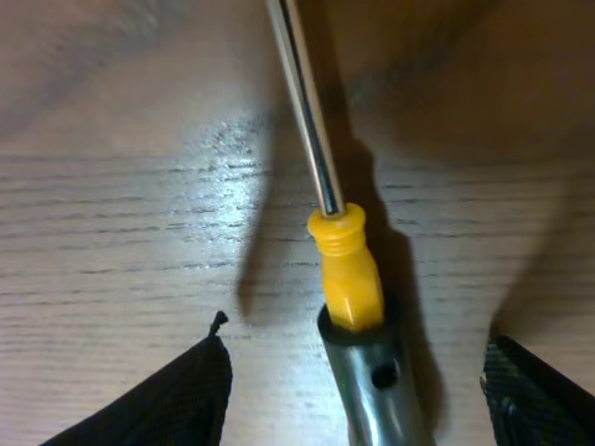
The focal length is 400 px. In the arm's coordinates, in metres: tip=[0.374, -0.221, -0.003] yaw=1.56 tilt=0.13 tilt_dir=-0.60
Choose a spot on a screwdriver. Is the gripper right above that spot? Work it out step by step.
Screwdriver: pixel (360, 321)
Where the gripper would land: (353, 368)
Error right in the image ~ 0.002 m
Error up in the image ~ 0.022 m
Image right, in the arm's axes = (cos(yaw), sin(yaw)) = (cos(1.56), sin(1.56)) = (0.011, 1.000)
Image up, in the arm's axes = (-sin(yaw), cos(yaw)) = (-1.000, 0.011)
Move = error right * image right + error up * image up = 0.002 * (0.011, 1.000) + 0.022 * (-1.000, 0.011) = (-0.022, 0.002) m
Target = tip + move = (0.374, -0.221) + (-0.022, 0.002) = (0.352, -0.219) m
Length of the move = sqrt((-0.022)**2 + 0.002**2) = 0.022 m
Lined up (within 0.02 m)? 0.022 >= 0.02, so no
